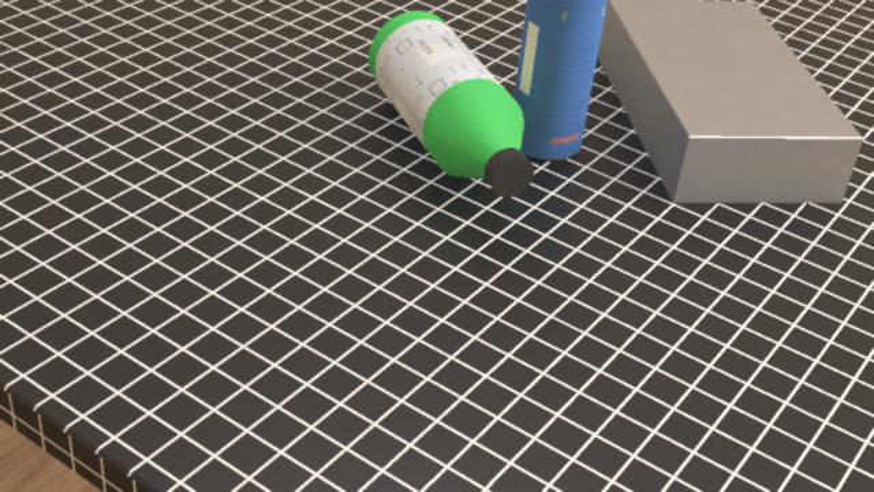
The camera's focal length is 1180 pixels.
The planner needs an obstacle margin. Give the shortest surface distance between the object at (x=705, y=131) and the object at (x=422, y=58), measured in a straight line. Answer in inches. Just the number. 4.0
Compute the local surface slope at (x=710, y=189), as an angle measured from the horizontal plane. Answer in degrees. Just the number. 90
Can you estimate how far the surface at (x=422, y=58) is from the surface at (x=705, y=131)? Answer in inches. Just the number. 7.9
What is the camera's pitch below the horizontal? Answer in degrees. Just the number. 35
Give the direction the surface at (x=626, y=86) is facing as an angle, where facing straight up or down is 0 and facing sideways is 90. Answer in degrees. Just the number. 90
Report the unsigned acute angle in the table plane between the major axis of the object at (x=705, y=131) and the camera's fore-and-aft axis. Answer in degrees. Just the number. 11
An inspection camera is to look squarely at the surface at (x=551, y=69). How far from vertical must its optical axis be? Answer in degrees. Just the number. 90
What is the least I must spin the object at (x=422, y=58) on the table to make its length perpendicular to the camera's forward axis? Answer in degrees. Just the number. 67
